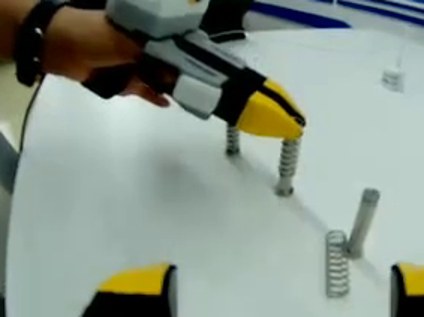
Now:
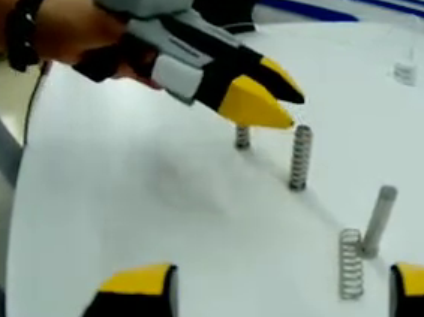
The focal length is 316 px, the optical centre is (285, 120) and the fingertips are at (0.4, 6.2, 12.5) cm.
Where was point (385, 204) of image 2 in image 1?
[368, 206]
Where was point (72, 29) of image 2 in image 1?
[84, 46]
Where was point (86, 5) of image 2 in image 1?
[98, 23]
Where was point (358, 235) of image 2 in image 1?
[343, 236]
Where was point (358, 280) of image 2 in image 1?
[344, 279]
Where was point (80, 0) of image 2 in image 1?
[92, 18]
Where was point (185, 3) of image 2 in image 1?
[194, 24]
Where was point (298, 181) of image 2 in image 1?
[286, 186]
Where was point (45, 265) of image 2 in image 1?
[45, 268]
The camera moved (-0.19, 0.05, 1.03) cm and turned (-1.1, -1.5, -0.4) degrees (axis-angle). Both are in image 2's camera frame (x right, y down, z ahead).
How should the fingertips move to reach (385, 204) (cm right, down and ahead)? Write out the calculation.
In image 1: (368, 206)
Lens distortion: small
With the camera's turn undone = (368, 206) rotated by (1.1, 1.5, 0.4) degrees = (376, 201)
Parallax in x = 376 - 385 = -9 px, too small to triangulate
Estimated depth ≈ 18.0 cm
Right of the camera ≈ 6.1 cm
Down from the camera ≈ 5.1 cm
From the fingertips = (right, down, depth) - fingertips = (6.1, 5.1, 18.0) - (0.4, 6.2, 12.5) = (5.7, -1.1, 5.5) cm
Between the fingers? no
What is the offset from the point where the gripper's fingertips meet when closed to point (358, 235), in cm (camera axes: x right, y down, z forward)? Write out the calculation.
In image 1: (343, 236)
Lens distortion: too large to triangulate
Estimated depth ≈ 21.0 cm
Right of the camera ≈ 5.2 cm
Down from the camera ≈ 8.2 cm
From the fingertips = (right, down, depth) - fingertips = (5.2, 8.2, 21.0) - (0.4, 6.2, 12.5) = (4.8, 2.0, 8.5) cm
Between the fingers? no
